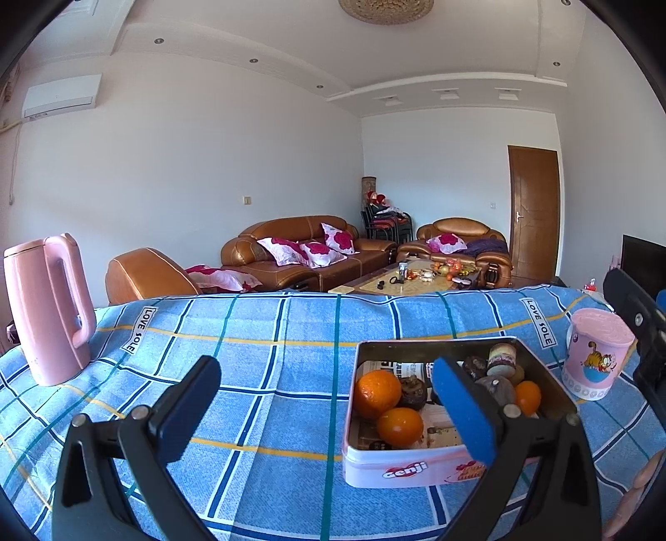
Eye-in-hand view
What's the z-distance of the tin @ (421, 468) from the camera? 0.13 m
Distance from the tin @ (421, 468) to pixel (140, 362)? 0.36 m
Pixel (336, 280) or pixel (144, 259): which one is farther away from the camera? pixel (336, 280)
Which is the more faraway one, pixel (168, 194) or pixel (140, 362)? pixel (168, 194)
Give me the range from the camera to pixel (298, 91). 2.84 m
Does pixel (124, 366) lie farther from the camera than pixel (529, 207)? no
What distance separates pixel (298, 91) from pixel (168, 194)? 2.37 m
